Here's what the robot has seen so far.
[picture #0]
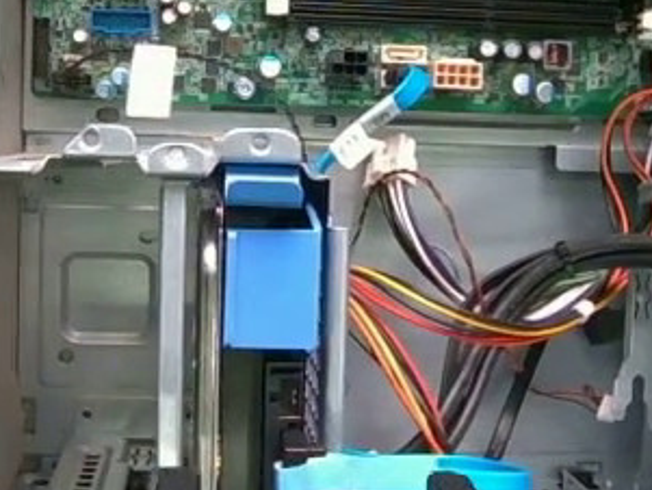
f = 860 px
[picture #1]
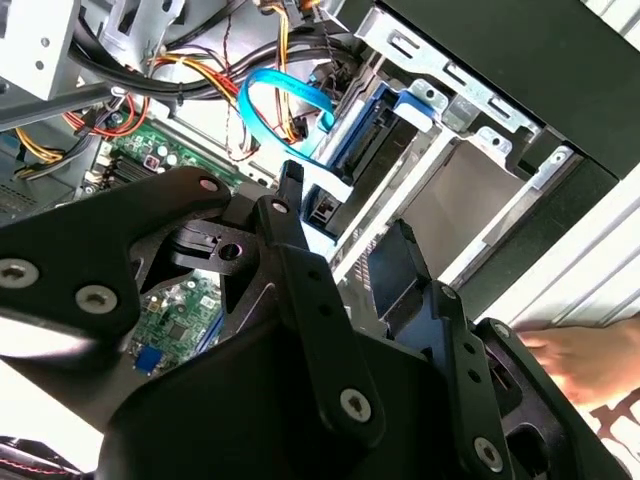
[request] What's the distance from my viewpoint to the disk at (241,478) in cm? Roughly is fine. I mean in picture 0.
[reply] 20
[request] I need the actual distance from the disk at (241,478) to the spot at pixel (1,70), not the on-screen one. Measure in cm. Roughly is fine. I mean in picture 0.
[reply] 16
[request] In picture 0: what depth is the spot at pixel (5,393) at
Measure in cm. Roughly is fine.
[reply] 30
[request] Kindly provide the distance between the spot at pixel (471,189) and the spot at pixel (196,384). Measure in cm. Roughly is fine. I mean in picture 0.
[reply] 18
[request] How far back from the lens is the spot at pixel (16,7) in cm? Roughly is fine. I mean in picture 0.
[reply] 30
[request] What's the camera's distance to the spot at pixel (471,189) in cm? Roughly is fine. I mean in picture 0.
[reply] 35
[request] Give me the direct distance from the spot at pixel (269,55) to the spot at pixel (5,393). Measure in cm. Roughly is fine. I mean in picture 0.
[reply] 15
